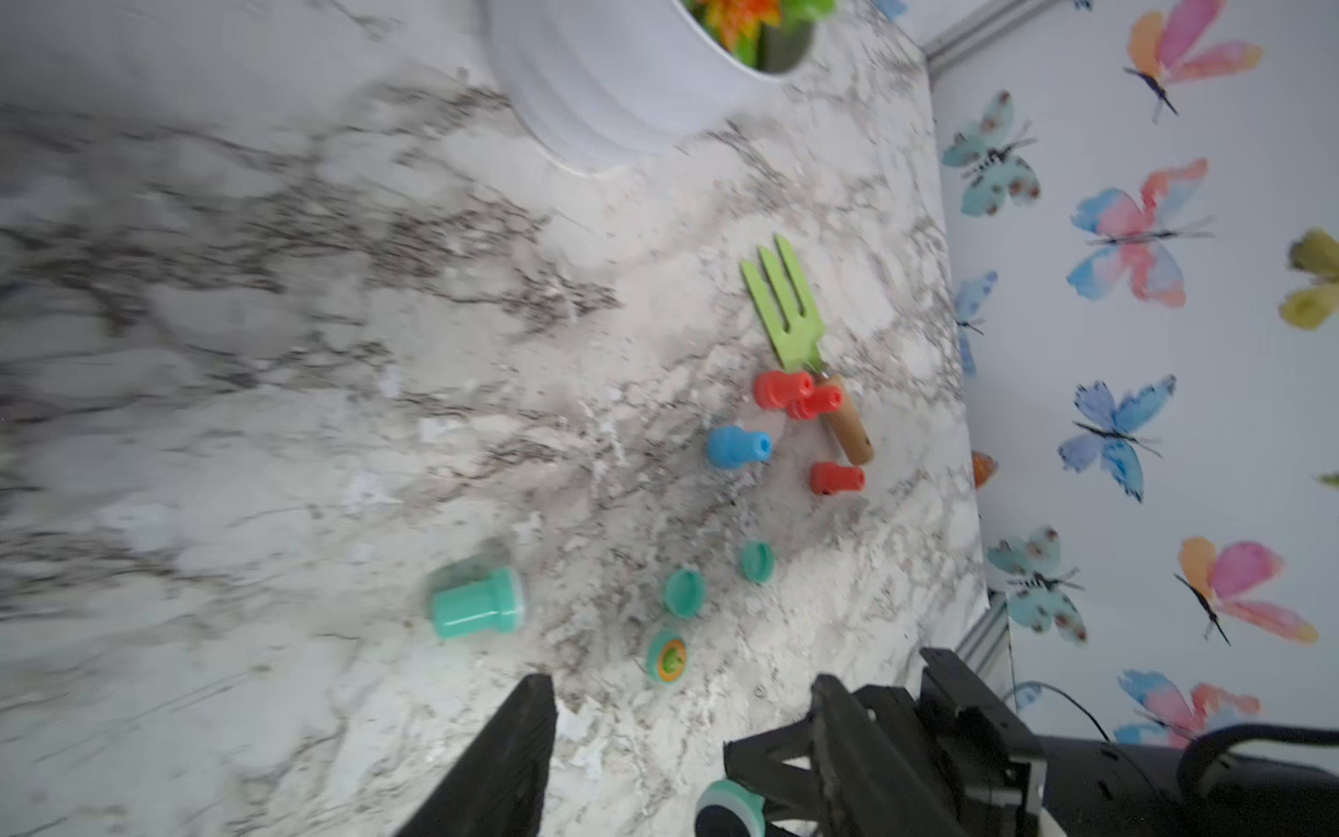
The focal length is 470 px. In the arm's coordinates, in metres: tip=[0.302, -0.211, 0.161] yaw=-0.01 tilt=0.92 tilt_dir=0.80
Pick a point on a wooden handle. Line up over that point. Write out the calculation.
Wooden handle: at (844, 423)
Going straight down, the gripper lands at: (456, 595)
Offset right in the picture: about 0.293 m
Offset up in the picture: about 0.096 m
Picture right, in the arm's axes = (cos(yaw), sin(yaw)) = (cos(-0.01), sin(-0.01)) = (1.000, -0.010)
Picture up, in the arm's axes = (-sin(yaw), cos(yaw)) = (0.010, 1.000)
Move = offset right * picture right + offset up * picture up = 0.293 * (1.000, -0.010) + 0.096 * (0.010, 1.000) = (0.294, 0.093) m
Goal = tip + move = (0.302, -0.211) + (0.294, 0.093) = (0.596, -0.118) m
Length of the move = sqrt(0.294^2 + 0.093^2) = 0.308 m
Lined up before moving (within 0.02 m)? 0.308 >= 0.02, so no
